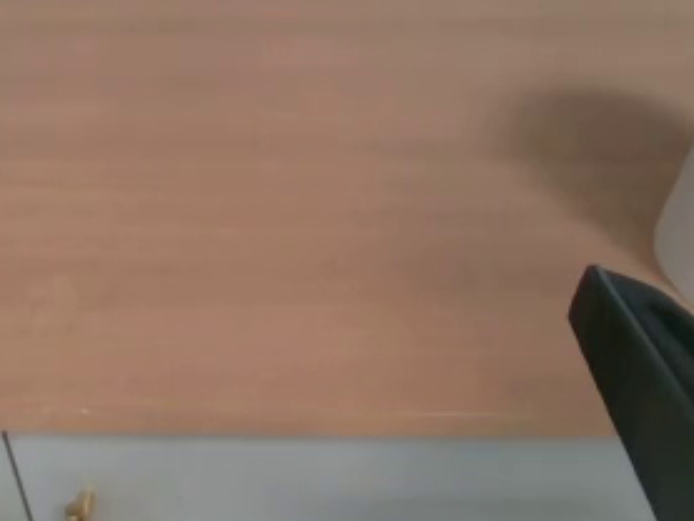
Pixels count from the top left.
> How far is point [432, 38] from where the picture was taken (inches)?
~31.3 in
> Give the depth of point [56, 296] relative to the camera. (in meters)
~0.462 m
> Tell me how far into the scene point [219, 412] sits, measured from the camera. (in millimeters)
~409 mm
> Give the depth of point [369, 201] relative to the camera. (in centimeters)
~56.9 cm
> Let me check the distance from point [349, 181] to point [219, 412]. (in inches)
~9.1 in
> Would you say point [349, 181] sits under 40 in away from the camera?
yes
